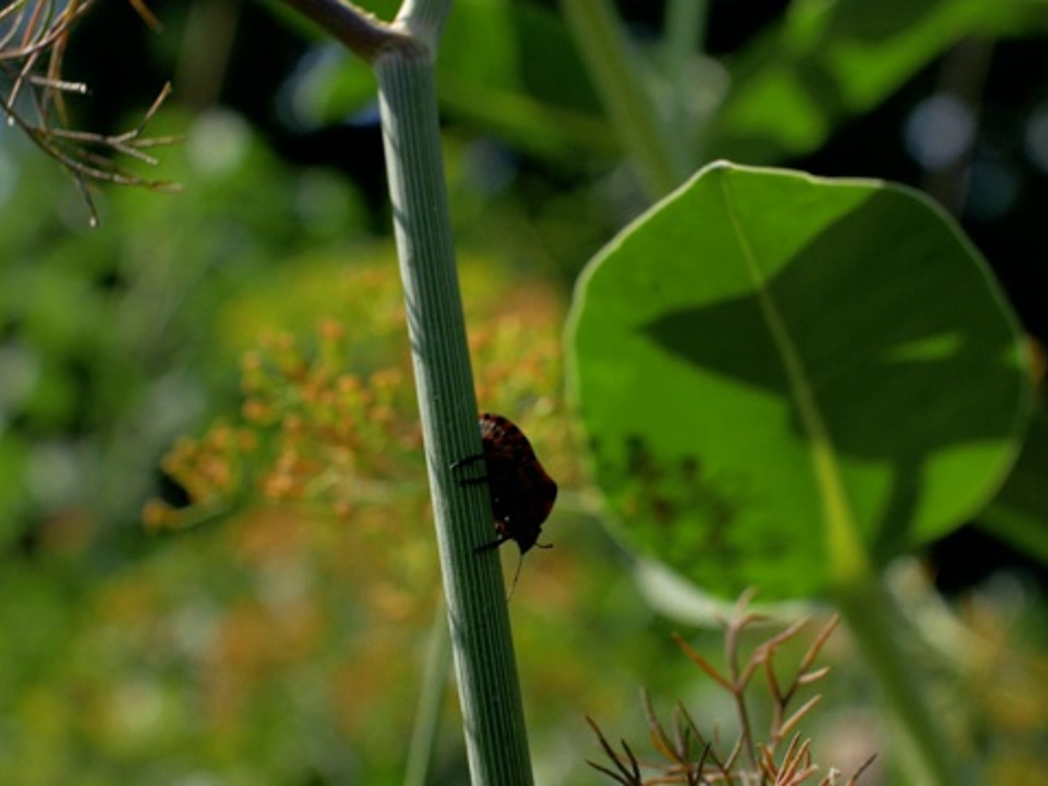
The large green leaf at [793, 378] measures 1.6 inches across.
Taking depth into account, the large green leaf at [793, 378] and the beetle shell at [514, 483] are 2.6 inches apart.
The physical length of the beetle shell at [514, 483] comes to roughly 0.4 inches.
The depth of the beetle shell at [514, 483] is 7.4 inches.
